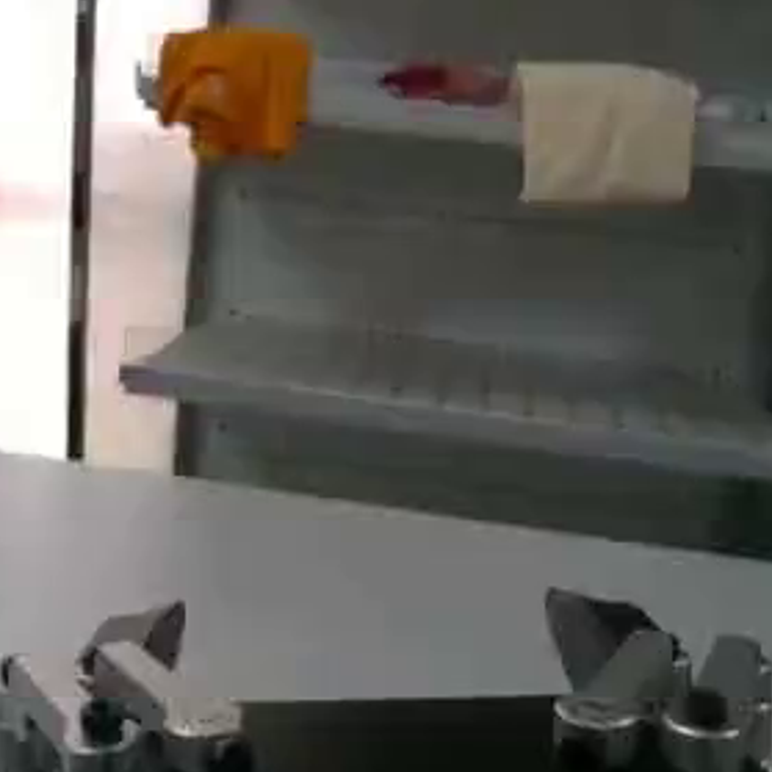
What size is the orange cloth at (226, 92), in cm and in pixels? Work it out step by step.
Real size ≈ 18.5 cm
Endpoints: (159, 92), (308, 92)
Apparent size = 308 - 159 = 149 px
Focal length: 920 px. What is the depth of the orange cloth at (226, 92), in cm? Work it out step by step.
Distance from the camera = focal length × real size / apparent size = 920 × 18.5 / 149 = 114.2 cm
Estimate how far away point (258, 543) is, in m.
0.556
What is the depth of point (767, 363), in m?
1.409
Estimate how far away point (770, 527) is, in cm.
133.4
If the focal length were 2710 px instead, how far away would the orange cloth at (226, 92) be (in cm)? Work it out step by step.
Distance from the camera = focal length × real size / apparent size = 2710 × 18.5 / 149 = 336.5 cm
